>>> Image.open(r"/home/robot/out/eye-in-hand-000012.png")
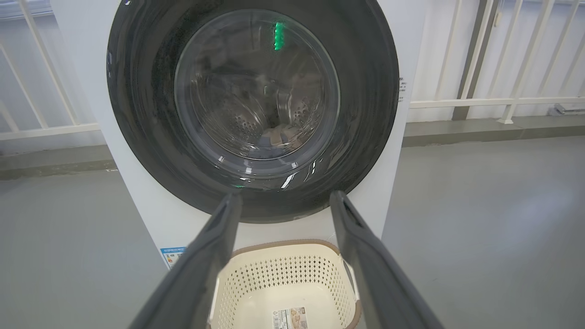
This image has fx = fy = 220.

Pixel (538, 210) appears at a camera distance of 28.7 in.
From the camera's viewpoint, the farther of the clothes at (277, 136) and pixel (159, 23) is the clothes at (277, 136).
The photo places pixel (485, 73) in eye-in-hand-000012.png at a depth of 48.7 in.
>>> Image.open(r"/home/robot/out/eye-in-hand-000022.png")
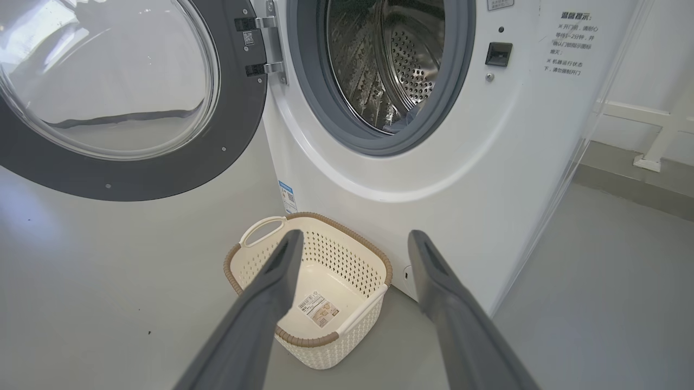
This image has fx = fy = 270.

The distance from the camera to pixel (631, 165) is 29.2 in.
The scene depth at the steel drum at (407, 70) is 24.0 in.
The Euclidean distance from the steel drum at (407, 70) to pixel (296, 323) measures 23.1 in.
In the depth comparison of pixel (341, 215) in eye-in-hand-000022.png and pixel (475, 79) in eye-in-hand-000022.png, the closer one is pixel (475, 79) in eye-in-hand-000022.png.
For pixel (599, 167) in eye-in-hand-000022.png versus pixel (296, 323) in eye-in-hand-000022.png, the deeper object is pixel (599, 167) in eye-in-hand-000022.png.
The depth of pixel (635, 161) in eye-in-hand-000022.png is 29.3 in.
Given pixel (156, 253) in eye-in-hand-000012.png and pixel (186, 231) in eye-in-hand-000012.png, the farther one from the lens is pixel (156, 253) in eye-in-hand-000012.png.
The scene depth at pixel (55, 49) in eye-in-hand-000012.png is 31.7 in.
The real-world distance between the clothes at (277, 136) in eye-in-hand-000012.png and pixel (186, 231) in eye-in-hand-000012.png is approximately 11.8 in.
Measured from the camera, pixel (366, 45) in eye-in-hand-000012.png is 12.9 in away.
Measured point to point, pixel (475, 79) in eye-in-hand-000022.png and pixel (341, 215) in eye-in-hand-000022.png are 13.9 in apart.
